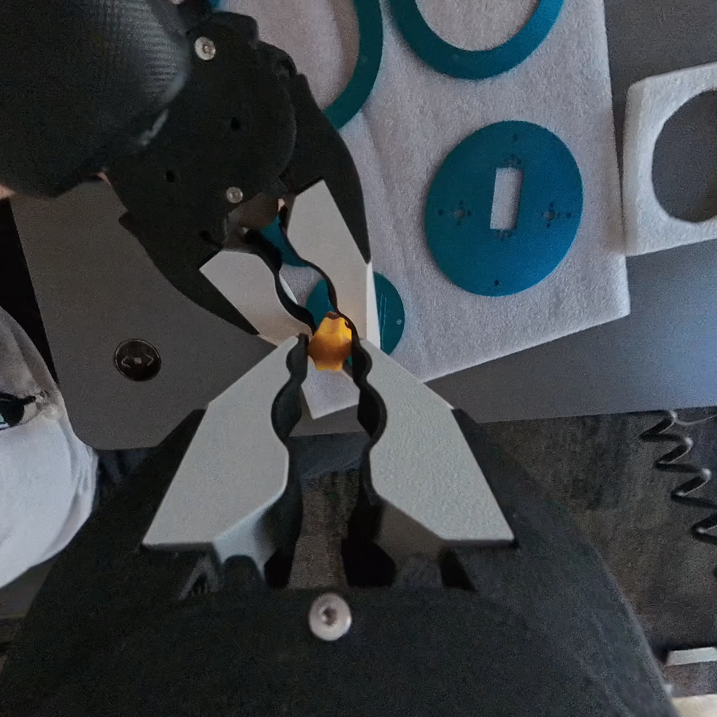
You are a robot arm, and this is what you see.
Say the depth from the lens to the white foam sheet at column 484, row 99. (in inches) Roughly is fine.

10

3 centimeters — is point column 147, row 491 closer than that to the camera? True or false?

False.

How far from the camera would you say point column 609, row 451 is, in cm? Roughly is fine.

121

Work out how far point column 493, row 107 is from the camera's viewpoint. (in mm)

261

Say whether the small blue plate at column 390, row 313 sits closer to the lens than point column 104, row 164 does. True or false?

False.

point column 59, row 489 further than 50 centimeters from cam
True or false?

False.

